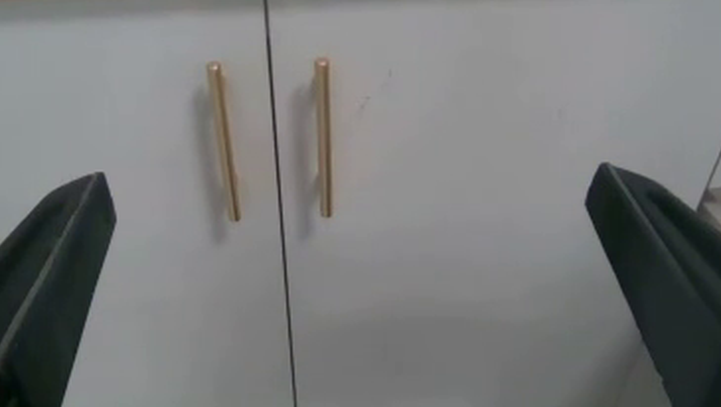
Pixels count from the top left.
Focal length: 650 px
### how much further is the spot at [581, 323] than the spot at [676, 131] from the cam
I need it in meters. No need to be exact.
0.15 meters

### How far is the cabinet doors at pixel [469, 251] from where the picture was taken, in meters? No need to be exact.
0.64 meters

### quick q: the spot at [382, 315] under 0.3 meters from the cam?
no

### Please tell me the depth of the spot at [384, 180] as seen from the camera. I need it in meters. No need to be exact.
0.57 meters

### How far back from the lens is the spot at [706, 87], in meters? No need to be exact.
0.56 meters

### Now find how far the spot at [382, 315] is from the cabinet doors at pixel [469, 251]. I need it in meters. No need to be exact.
0.12 meters

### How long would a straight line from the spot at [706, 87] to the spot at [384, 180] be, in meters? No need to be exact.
0.28 meters

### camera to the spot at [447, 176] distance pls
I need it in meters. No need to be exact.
0.58 meters

